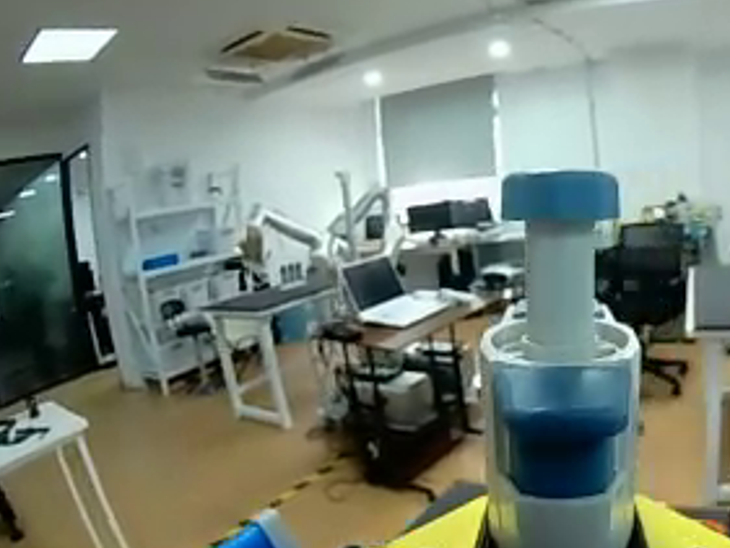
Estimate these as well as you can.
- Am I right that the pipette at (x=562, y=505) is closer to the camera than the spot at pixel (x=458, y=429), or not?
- yes
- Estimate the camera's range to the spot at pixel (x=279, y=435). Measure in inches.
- Somewhere near 127.2 in.
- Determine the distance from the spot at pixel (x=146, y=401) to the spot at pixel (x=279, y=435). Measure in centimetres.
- Around 161.9 cm.
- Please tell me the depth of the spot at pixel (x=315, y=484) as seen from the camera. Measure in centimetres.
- Estimated at 254.5 cm.
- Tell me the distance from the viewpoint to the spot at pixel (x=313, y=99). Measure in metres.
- I'd say 6.005 m.
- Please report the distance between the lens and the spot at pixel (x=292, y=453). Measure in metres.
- It's roughly 2.940 m from the lens.
